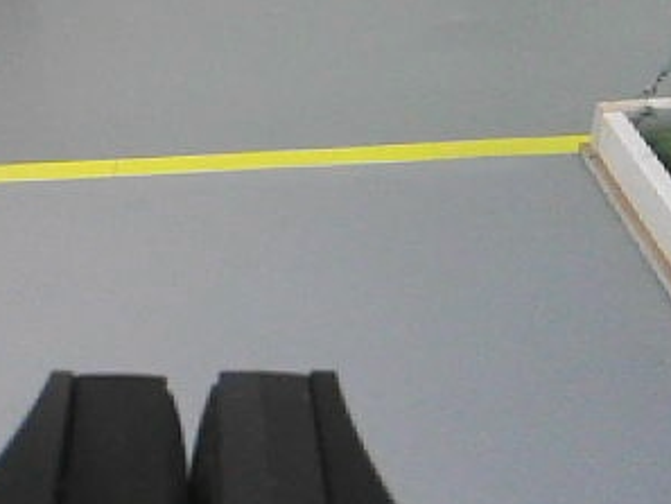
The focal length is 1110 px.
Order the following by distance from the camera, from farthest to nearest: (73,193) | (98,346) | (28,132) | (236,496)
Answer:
1. (28,132)
2. (73,193)
3. (98,346)
4. (236,496)

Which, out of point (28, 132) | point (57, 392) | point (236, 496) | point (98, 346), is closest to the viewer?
point (236, 496)

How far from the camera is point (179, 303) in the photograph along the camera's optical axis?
150.0 cm

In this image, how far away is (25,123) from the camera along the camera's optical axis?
1.890 metres

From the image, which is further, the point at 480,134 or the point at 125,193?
the point at 480,134

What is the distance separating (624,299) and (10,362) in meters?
0.802

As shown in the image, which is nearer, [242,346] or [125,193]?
[242,346]

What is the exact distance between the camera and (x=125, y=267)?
1.558 meters

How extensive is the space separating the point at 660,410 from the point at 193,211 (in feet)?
2.308

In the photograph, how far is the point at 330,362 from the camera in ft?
4.536

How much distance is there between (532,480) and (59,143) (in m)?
0.973

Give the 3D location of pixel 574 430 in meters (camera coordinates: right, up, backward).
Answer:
(0.267, -0.201, -1.335)

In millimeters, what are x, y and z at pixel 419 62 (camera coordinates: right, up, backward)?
(154, 351, -2078)

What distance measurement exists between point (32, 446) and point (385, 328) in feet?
4.474

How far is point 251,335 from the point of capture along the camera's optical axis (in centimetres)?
145.3

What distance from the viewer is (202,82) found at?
6.592 feet

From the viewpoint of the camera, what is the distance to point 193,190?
5.629 ft

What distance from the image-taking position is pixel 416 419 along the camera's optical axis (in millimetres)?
1341

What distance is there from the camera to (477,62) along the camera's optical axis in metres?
2.079

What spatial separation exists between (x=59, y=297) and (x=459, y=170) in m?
0.657

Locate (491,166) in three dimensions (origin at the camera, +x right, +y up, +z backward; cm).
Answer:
(24.1, 13.5, -178.5)

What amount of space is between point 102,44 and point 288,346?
966 millimetres

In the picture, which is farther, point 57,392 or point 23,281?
point 23,281
